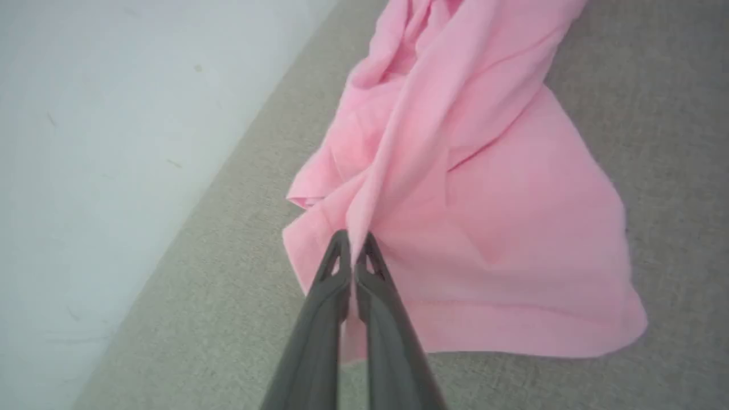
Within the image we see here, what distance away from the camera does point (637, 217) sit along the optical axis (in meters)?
0.122

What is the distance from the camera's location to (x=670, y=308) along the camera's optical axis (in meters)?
0.105

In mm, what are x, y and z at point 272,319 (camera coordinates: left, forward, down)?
(56, 172, 75)

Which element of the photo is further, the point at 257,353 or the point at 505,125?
the point at 257,353

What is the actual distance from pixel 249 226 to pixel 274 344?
0.099 metres

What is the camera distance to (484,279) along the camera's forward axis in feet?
0.387

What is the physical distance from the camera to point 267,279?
0.190 meters

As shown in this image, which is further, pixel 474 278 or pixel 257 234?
pixel 257 234

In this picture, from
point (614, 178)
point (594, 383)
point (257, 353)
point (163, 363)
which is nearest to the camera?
point (594, 383)

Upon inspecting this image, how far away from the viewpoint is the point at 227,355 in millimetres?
176

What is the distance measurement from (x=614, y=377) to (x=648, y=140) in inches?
4.47

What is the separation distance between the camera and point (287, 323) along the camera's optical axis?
165 millimetres

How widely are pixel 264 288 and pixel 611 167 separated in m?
0.211

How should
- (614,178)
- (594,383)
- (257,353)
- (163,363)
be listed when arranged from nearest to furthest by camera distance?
(594,383) → (614,178) → (257,353) → (163,363)

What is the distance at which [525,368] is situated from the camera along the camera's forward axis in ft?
0.368

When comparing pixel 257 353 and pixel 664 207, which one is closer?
pixel 664 207

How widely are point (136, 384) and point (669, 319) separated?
33.3cm

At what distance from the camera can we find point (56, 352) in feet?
0.995

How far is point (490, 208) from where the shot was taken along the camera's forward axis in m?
0.126

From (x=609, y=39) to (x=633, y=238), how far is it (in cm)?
12.9

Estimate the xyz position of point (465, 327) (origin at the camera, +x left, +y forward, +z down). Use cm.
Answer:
(-4.4, 11.9, 5.6)

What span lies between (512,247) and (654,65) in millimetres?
143

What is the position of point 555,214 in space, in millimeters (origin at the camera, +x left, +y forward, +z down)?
(-83, 119, 7)
